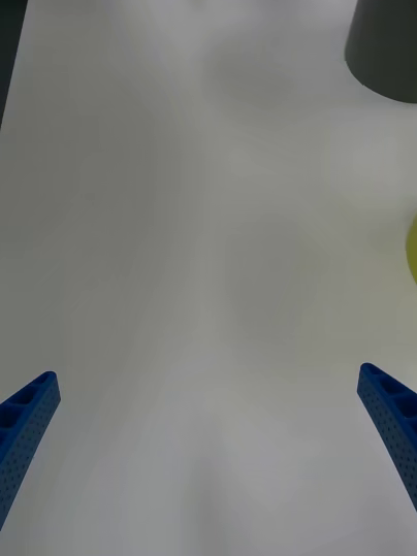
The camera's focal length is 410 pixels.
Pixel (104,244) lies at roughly 40.9 cm from the camera.
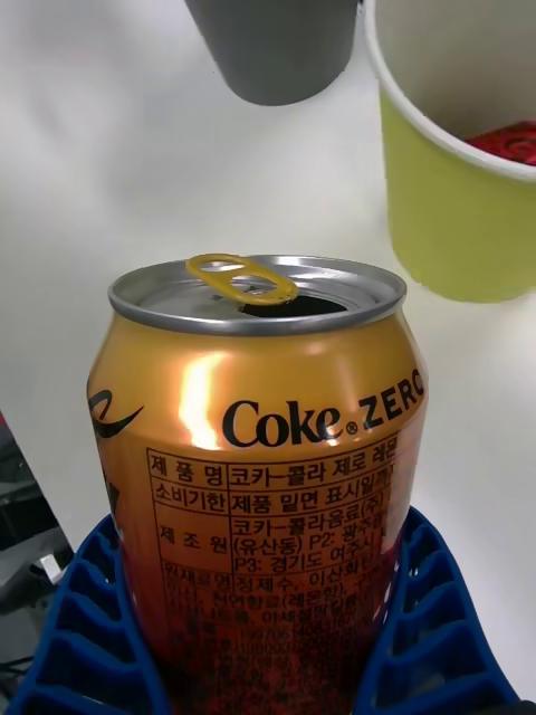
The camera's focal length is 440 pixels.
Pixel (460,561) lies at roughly 37.3 cm from the camera.
